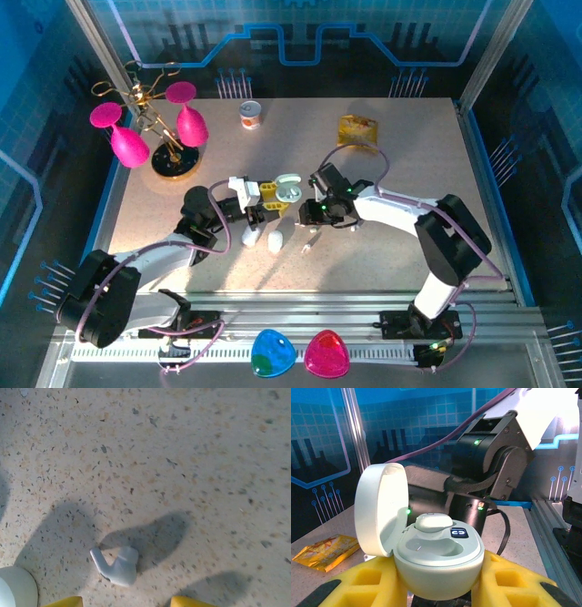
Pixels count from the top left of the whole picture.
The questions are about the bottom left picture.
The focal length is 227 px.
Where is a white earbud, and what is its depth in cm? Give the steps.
Position in the image: (117, 565)
Edges: (97, 567), (136, 566)
Apparent size = sqrt((136 - 97)^2 + (567 - 566)^2) = 39 px
Real size: about 2.2 cm
Depth = focal length * real size / apparent size = 227 * 2.2 / 39 = 12.8 cm
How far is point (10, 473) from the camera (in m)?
0.162
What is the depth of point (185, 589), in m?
0.123
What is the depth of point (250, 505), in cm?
10.5
